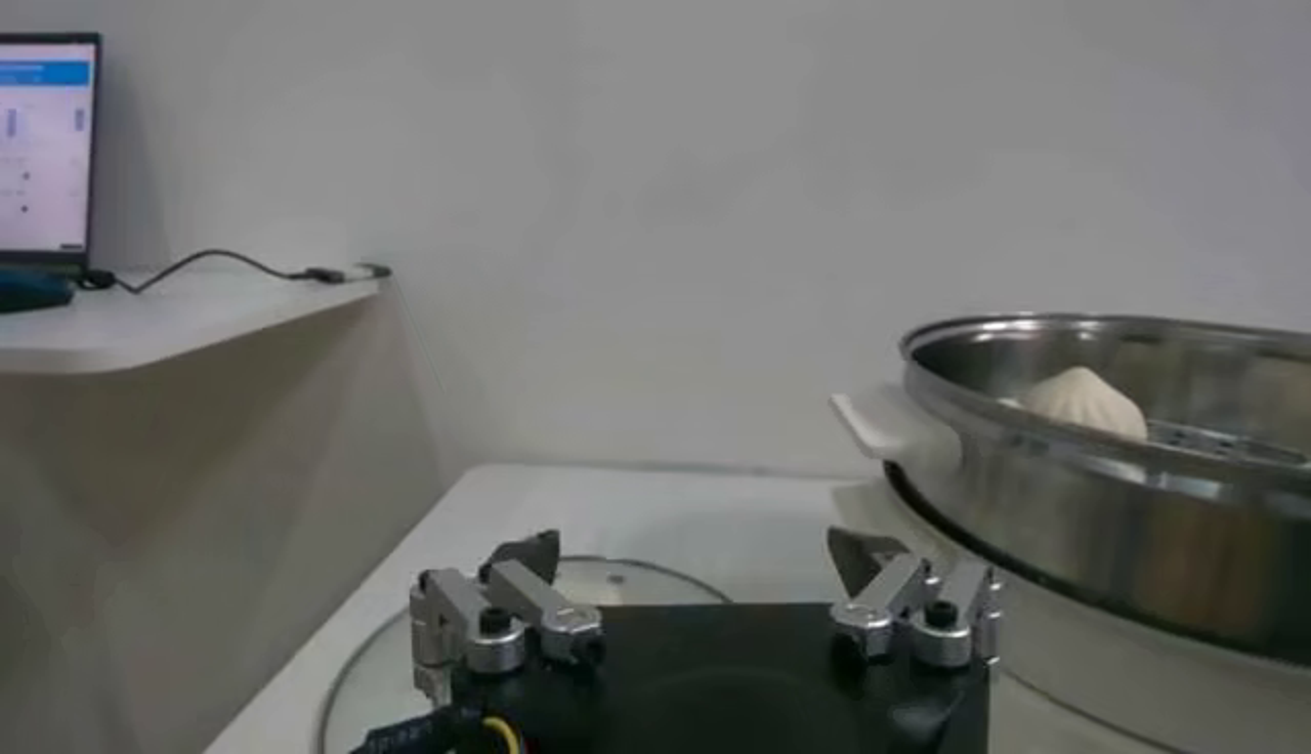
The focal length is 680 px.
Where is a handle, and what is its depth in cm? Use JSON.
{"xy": [898, 435], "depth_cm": 32.0}
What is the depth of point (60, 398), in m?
0.816
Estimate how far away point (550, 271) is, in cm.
70.6
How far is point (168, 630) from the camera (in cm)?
90.2
